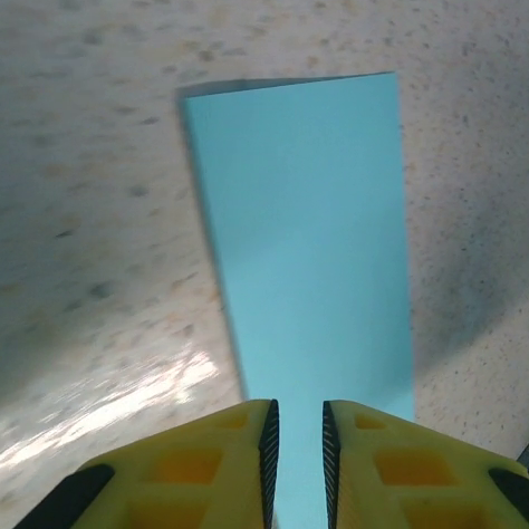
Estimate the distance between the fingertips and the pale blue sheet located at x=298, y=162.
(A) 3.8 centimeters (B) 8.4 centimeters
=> (B)
